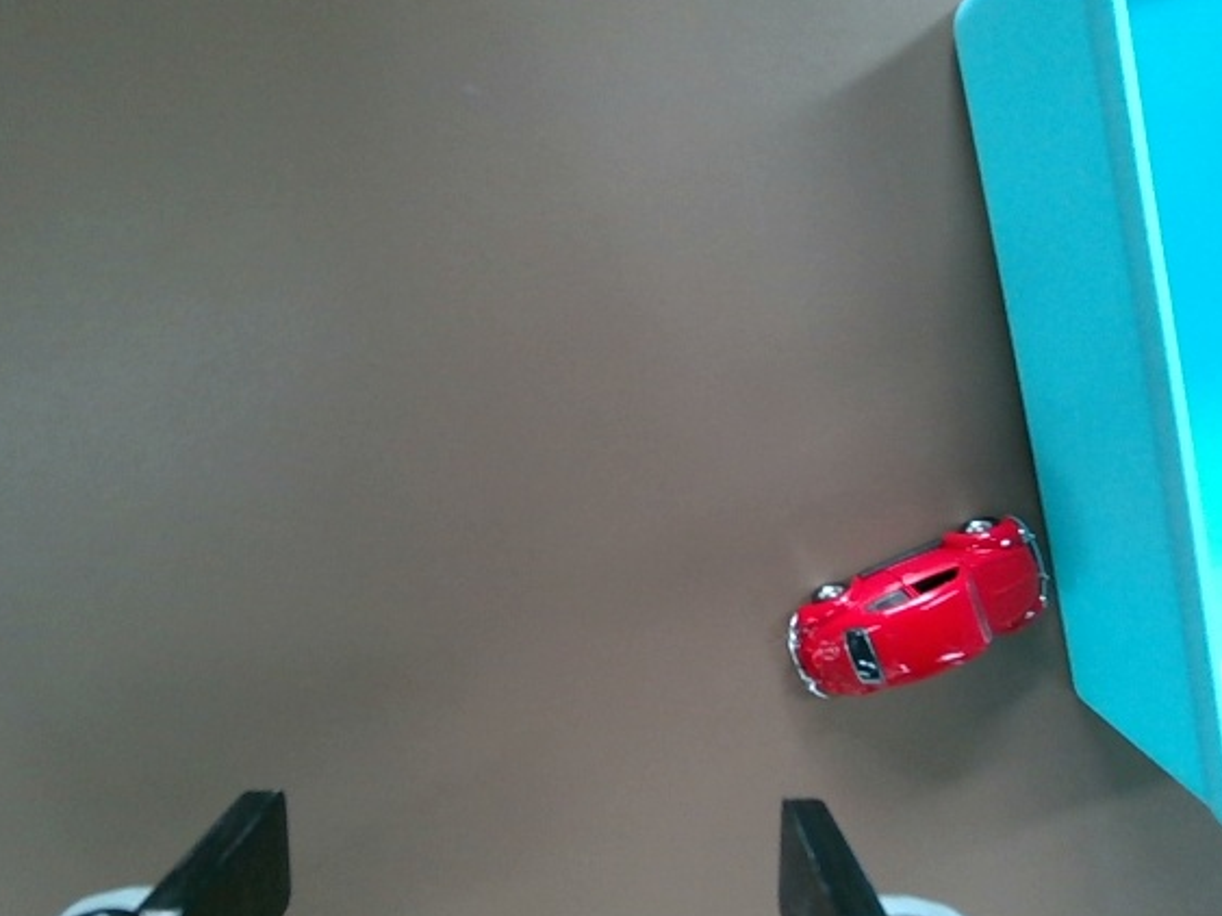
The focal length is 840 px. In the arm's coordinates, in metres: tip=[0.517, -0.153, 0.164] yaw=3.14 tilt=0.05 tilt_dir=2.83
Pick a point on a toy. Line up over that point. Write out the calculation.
Toy: at (921, 613)
Where the gripper would land: (542, 639)
Gap right in the picture ≈ 0.124 m
Gap up in the picture ≈ 0.009 m
Picture right, in the arm's axes = (cos(yaw), sin(yaw)) = (cos(3.14), sin(3.14)) = (-1.000, 0.002)
Picture up, in the arm's axes = (-sin(yaw), cos(yaw)) = (-0.002, -1.000)
Move = gap right * picture right + gap up * picture up = 0.124 * (-1.000, 0.002) + 0.009 * (-0.002, -1.000) = (-0.124, -0.009) m
Target = tip + move = (0.517, -0.153) + (-0.124, -0.009) = (0.393, -0.162) m
Length of the move = sqrt((-0.124)^2 + (-0.009)^2) = 0.124 m
Lined up before the move (within 0.02 m)? 0.124 >= 0.02, so no
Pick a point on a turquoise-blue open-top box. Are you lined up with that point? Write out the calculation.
Turquoise-blue open-top box: at (1127, 103)
Where the gripper would land: (542, 639)
Gap right in the picture ≈ 0.140 m
Gap up in the picture ≈ 0.146 m
Picture right, in the arm's axes = (cos(yaw), sin(yaw)) = (cos(3.14), sin(3.14)) = (-1.000, 0.002)
Picture up, in the arm's axes = (-sin(yaw), cos(yaw)) = (-0.002, -1.000)
Move = gap right * picture right + gap up * picture up = 0.140 * (-1.000, 0.002) + 0.146 * (-0.002, -1.000) = (-0.140, -0.146) m
Target = tip + move = (0.517, -0.153) + (-0.140, -0.146) = (0.377, -0.299) m
Length of the move = sqrt((-0.140)^2 + (-0.146)^2) = 0.202 m
Lined up (within 0.02 m)? 0.202 >= 0.02, so no
